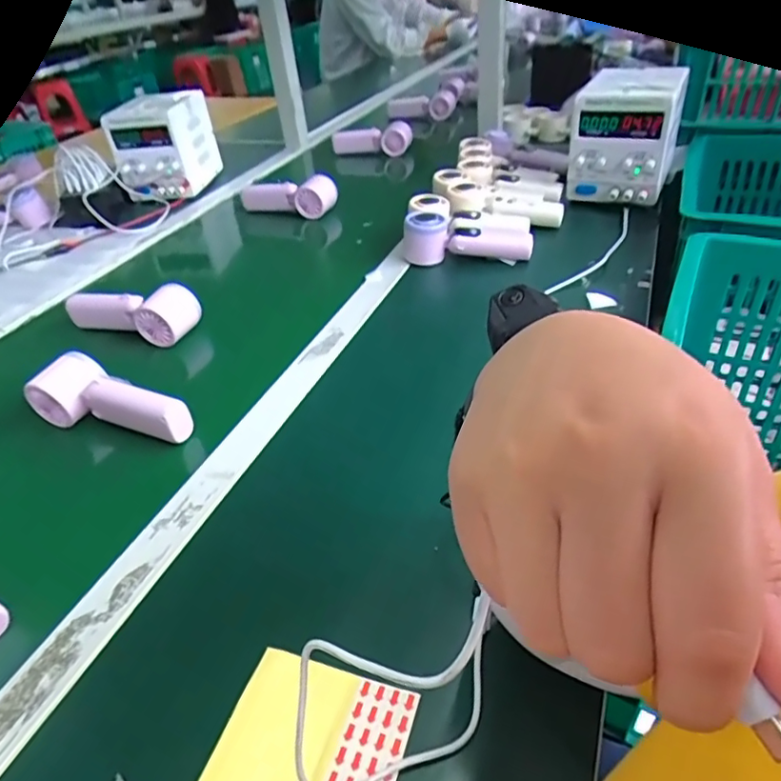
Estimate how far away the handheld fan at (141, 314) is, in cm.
67.1
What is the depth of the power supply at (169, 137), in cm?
107.7
